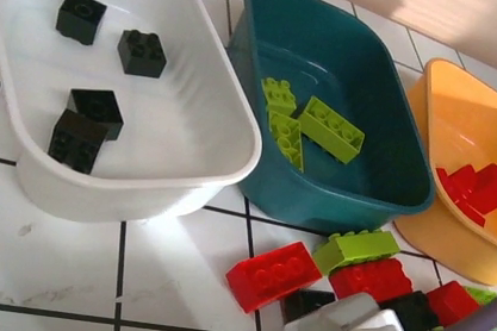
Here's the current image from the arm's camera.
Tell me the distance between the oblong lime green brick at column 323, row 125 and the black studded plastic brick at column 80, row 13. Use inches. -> 9.0
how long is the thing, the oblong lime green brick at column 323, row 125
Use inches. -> 2.5
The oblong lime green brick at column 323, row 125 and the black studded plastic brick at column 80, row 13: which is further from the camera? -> oblong lime green brick
